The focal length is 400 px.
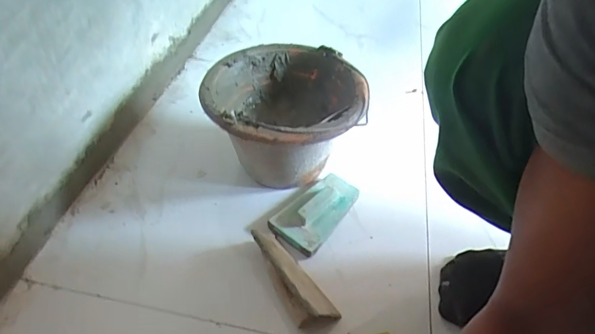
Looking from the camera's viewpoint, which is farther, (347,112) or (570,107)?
(347,112)

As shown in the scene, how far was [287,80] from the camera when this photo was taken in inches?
28.21

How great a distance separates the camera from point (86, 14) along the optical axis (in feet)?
1.98

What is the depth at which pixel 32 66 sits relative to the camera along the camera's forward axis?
0.52 metres

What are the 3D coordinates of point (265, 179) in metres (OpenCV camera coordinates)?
(-0.053, 0.021, 0.664)

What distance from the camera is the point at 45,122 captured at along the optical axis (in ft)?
1.84

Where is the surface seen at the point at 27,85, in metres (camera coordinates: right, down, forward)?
(-0.347, -0.105, 0.519)

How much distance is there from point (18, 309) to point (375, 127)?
28.55 inches

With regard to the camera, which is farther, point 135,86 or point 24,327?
point 135,86

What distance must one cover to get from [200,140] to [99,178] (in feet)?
0.64

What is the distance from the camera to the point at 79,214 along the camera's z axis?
0.63 meters

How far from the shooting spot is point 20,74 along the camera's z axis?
1.659ft

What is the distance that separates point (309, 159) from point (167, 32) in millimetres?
441

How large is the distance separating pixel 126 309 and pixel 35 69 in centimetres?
33.3

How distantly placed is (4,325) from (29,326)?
0.03 meters

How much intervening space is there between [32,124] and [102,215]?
16.9 centimetres

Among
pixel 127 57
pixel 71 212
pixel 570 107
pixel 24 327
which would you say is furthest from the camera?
pixel 127 57

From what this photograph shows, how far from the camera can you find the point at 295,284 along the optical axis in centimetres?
50.4

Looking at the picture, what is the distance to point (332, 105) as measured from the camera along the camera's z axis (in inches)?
28.07

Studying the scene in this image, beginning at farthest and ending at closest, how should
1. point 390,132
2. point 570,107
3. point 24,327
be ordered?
point 390,132 → point 24,327 → point 570,107

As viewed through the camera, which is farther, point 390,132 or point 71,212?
point 390,132

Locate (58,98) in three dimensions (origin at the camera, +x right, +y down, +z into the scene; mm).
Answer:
(-338, -98, 571)

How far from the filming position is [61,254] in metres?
0.58
